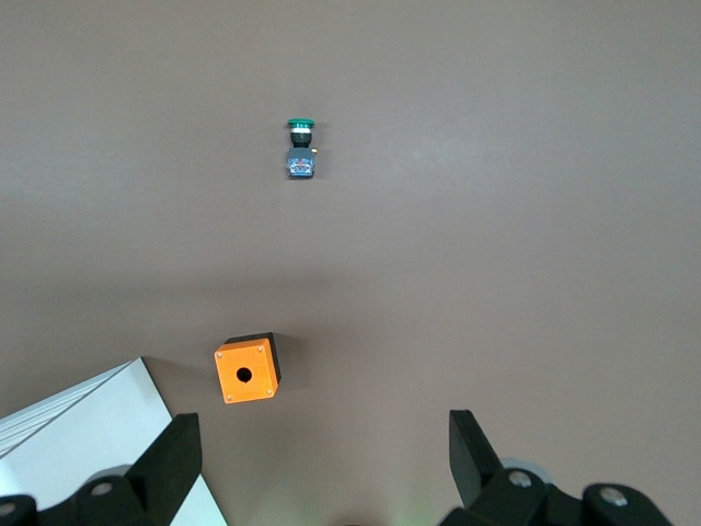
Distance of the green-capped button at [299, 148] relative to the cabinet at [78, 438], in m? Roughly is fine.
Approx. 0.45 m
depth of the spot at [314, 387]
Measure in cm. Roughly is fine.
Approx. 67 cm
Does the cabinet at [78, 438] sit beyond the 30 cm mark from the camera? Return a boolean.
True
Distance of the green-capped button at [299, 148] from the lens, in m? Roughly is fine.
Approx. 0.59 m
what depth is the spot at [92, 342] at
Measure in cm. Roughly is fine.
Approx. 66 cm
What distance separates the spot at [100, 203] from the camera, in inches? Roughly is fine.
Approx. 25 in
